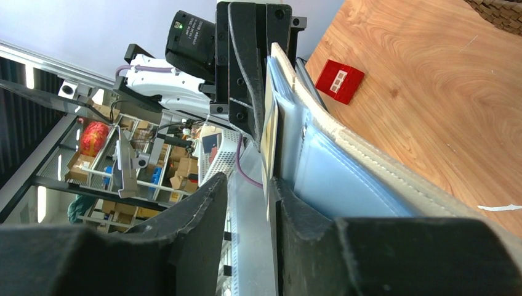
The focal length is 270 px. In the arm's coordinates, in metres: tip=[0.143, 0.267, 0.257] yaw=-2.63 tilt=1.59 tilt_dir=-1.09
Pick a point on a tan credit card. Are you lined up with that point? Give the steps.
Tan credit card: pixel (269, 132)
Where the gripper would land if lowered vertically: (495, 254)
Error right in the image ≈ 0.017 m, after correcting for the viewing angle (in raw pixels, the point is left of the landing spot)
Error up in the image ≈ 0.024 m
Image right, in the arm's axes = (cos(yaw), sin(yaw)) = (cos(-2.63), sin(-2.63)) = (-0.872, -0.490)
Image up, in the arm's axes = (-sin(yaw), cos(yaw)) = (0.490, -0.872)
Move = error right · image right + error up · image up = 0.017 · (-0.872, -0.490) + 0.024 · (0.490, -0.872) = (-0.003, -0.029) m
New position = tip + move = (0.143, 0.267) + (-0.003, -0.029) = (0.140, 0.238) m
Distance to move = √((-0.003)² + (-0.029)²) = 0.029 m
Lined up (within 0.02 m)? 0.029 ≥ 0.02, so no
